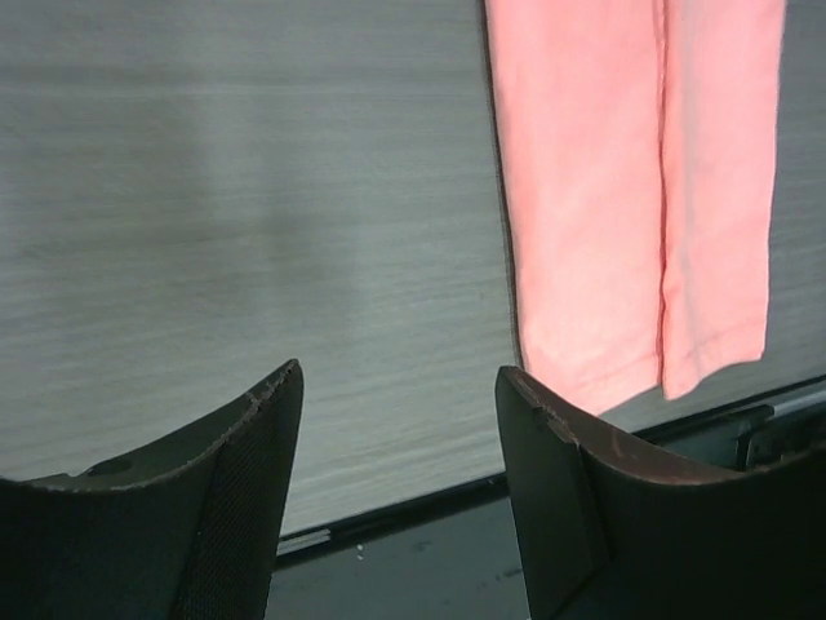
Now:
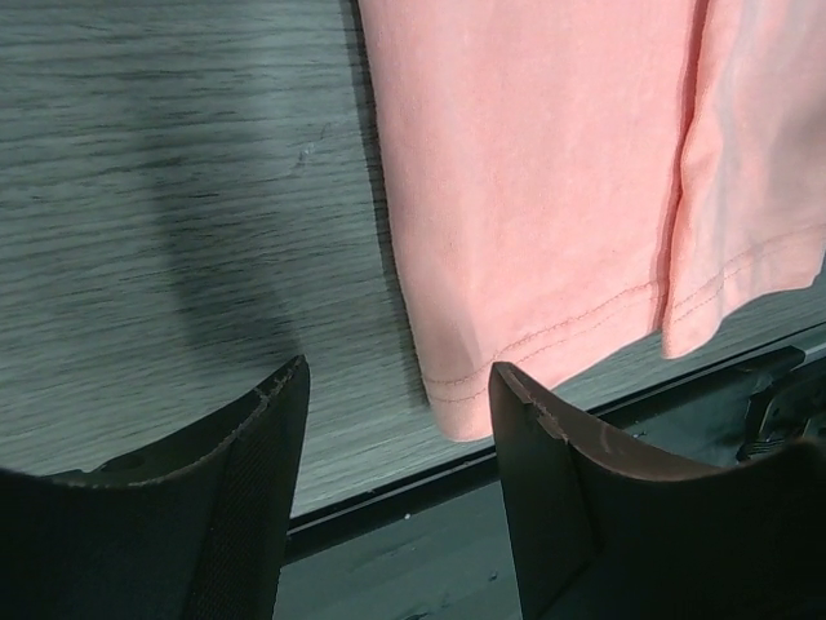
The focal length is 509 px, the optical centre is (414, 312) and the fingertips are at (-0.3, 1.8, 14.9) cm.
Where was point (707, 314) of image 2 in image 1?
[690, 373]
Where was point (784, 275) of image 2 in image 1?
[740, 352]
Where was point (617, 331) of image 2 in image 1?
[635, 382]
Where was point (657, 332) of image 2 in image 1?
[660, 385]
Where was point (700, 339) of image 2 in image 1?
[686, 388]
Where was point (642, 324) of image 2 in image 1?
[650, 379]
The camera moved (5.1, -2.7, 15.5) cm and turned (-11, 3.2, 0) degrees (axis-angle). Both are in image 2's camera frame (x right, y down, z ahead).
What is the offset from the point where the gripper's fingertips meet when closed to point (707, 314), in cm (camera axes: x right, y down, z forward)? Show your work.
Same point in image 1: (690, 373)
Lens distortion: small
Corrected for the turn = (690, 373) rotated by (11, -3.2, 0) degrees = (653, 275)
Shift in x = 653 - 707 = -54 px
Pixels from centre = 653 - 414 = 239 px
Depth = (focal length * move right - pixels from centre * move ahead) / shift = (509 * 5.1 - 239 * 15.5) / (-54) = (2595.9 - 3704.5) / (-54) = -1108.6 / (-54) = 20.5 cm
Right of the camera: about 12.0 cm
Down from the camera: about 0.1 cm
Offset = (right, down, depth) - fingertips = (12.0, 0.1, 20.5) - (-0.3, 1.8, 14.9) = (12.3, -1.7, 5.6) cm
Would closing now pinch that exact spot? no
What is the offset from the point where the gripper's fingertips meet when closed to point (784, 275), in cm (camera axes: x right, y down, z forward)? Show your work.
Same point in image 1: (740, 352)
Lens distortion: small
Corrected for the turn = (740, 352) rotated by (11, -3.2, 0) degrees = (702, 254)
Shift in x = 702 - 784 = -82 px
Pixels from centre = 702 - 414 = 288 px
Depth = (focal length * move right - pixels from centre * move ahead) / shift = (509 * 5.1 - 288 * 15.5) / (-82) = (2595.9 - 4464) / (-82) = -1868.1 / (-82) = 22.8 cm
Right of the camera: about 16.9 cm
Down from the camera: about -1.7 cm
Offset = (right, down, depth) - fingertips = (16.9, -1.7, 22.8) - (-0.3, 1.8, 14.9) = (17.2, -3.5, 7.9) cm
Would closing now pinch that exact spot? no
